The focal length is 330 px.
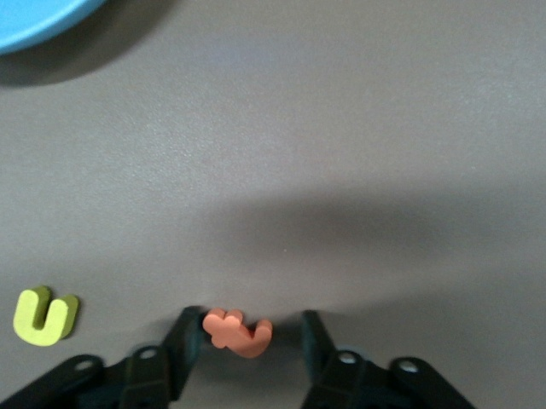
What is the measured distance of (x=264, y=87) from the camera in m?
0.148

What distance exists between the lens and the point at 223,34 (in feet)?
0.483

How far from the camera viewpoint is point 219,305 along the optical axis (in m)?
0.153

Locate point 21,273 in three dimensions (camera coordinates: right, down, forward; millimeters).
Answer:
(-121, 33, 156)

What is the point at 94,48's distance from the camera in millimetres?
150

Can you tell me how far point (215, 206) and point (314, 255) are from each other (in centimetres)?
5.0

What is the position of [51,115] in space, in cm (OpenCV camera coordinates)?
(-10.4, -4.2, 15.2)

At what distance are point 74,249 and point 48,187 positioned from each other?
0.032m

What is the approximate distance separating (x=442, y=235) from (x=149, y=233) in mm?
134

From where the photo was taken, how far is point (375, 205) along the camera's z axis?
14.8 cm

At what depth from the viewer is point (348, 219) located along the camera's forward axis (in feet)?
0.489

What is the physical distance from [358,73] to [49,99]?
5.59 inches

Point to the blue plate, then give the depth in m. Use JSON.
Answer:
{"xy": [33, 18], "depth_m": 0.127}

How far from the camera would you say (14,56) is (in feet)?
0.496

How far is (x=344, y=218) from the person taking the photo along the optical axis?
14.9 cm
